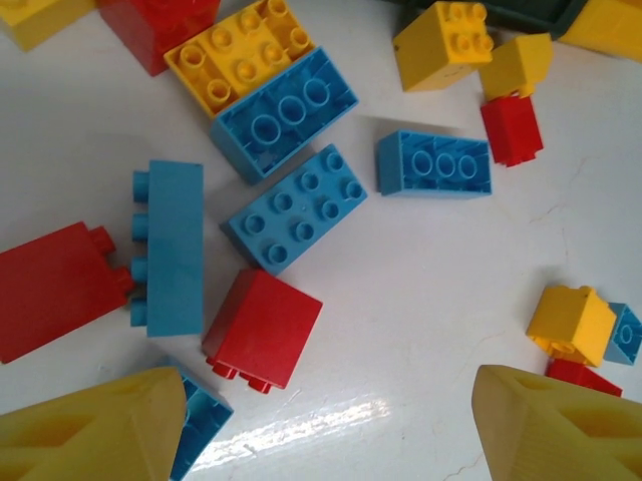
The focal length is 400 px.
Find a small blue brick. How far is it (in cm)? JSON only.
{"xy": [417, 164], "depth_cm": 21.3}
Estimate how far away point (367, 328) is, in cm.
21.1
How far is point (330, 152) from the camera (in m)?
0.186
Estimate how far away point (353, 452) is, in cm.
20.3
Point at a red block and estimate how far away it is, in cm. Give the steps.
Pixel: (58, 285)
Edges: (28, 242), (71, 329)
Apparent size = sqrt((71 - 28)^2 + (329 - 242)^2) = 97 px
True size: about 3.1 cm
Depth = focal length * true size / apparent size = 400 * 3.1 / 97 = 12.8 cm
